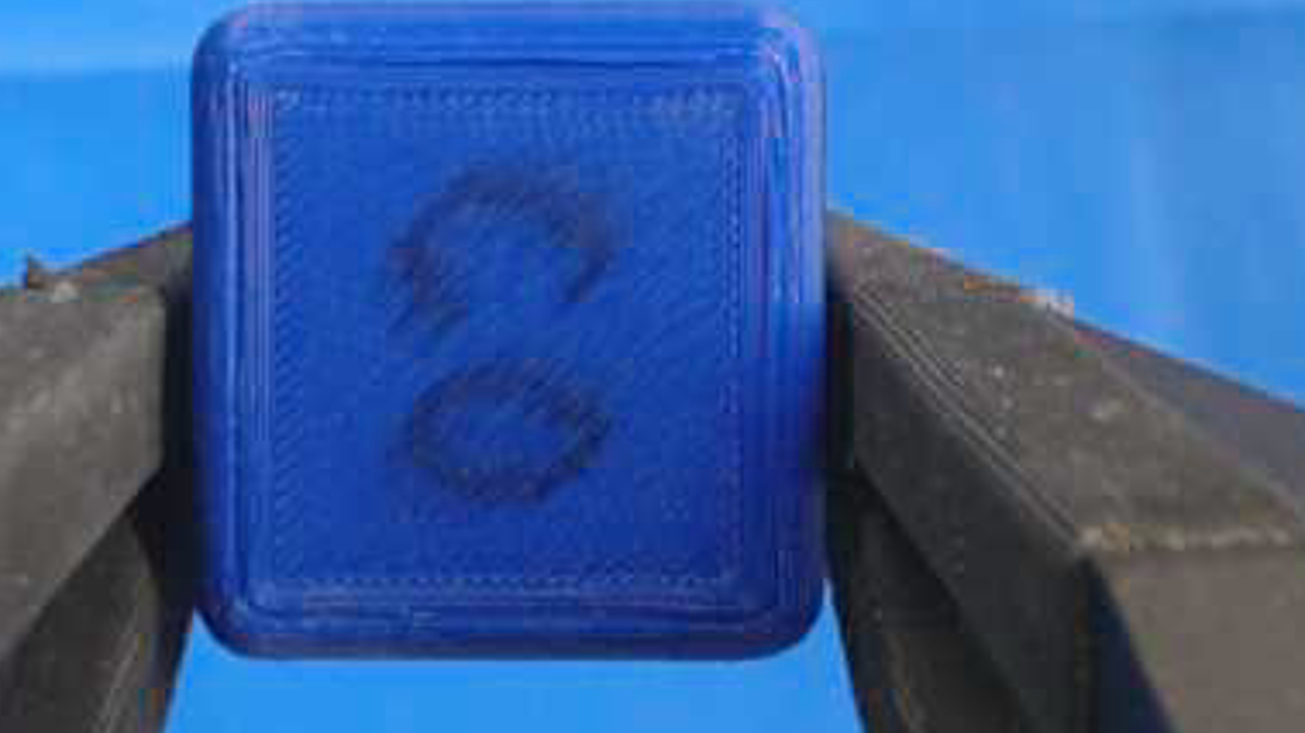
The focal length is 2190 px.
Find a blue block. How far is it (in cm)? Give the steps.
Location: (511, 242)
Opposite edges: (509, 8), (509, 655)
Size in the image = 655 − 8 = 647 px
Actual size ≈ 3.9 cm
Distance = focal length × actual size ÷ size in the image = 2190 × 3.9 ÷ 647 = 13.2 cm
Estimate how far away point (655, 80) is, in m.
0.13
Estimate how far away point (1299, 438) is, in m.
0.11
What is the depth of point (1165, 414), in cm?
10.9
